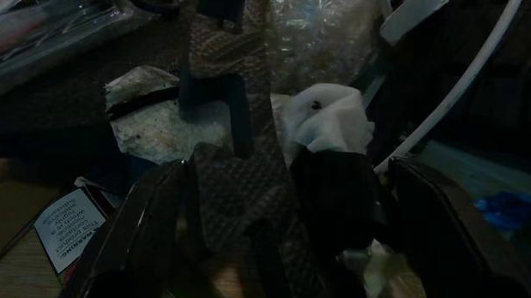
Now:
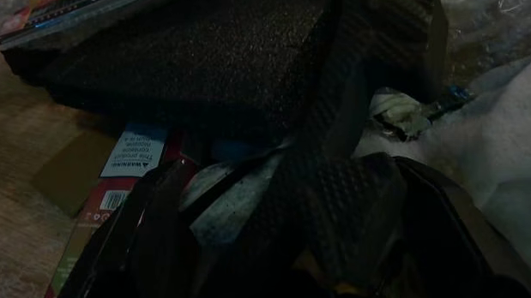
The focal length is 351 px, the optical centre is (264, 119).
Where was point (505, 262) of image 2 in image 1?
on the gripper
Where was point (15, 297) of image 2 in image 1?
out of view
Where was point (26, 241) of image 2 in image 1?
out of view
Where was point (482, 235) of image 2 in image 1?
on the gripper
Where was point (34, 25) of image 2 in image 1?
out of view
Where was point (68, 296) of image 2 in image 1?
on the gripper
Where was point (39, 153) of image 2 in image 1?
out of view
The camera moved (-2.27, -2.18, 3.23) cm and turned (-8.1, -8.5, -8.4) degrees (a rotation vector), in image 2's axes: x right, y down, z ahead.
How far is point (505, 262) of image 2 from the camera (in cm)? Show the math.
Match in image 1: it moves with the camera, so can't triangulate
Depth by eye ≈ 6.5 cm
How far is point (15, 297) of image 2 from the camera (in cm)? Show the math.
Match in image 1: out of view, so can't triangulate
Depth by eye ≈ 14.1 cm
